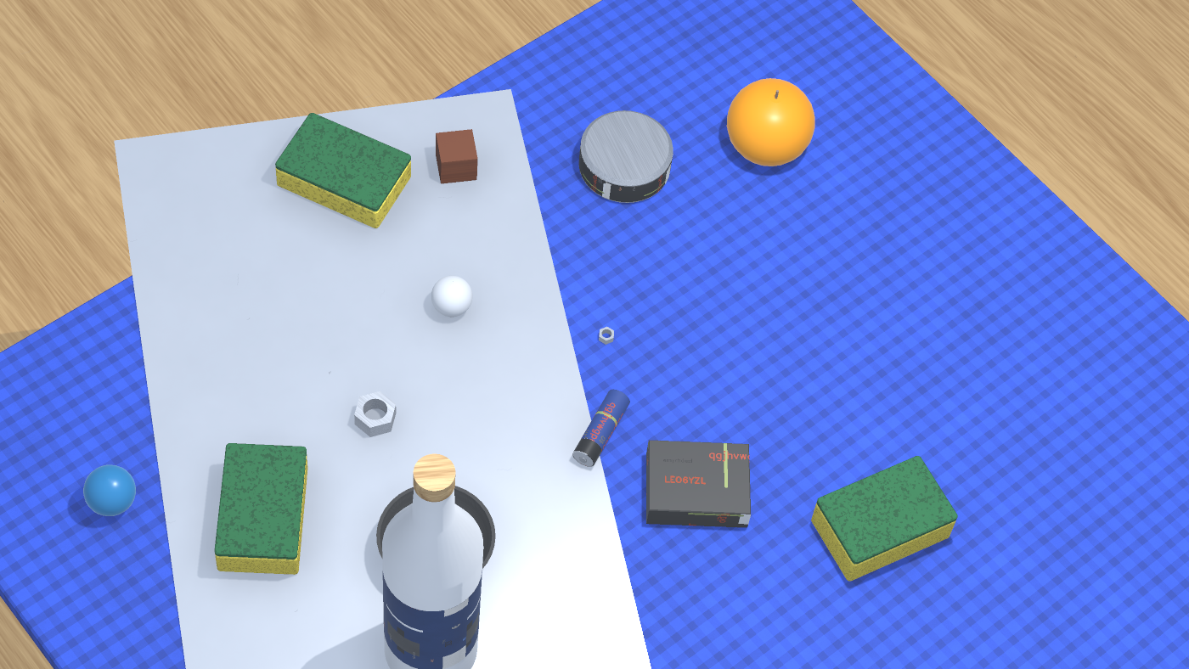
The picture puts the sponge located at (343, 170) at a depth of 7.1 feet.
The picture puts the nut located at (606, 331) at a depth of 7.0 feet.
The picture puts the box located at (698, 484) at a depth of 6.7 feet.
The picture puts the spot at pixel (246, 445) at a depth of 6.6 feet.
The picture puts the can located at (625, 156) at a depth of 7.2 feet.
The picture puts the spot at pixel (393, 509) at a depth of 6.6 feet.
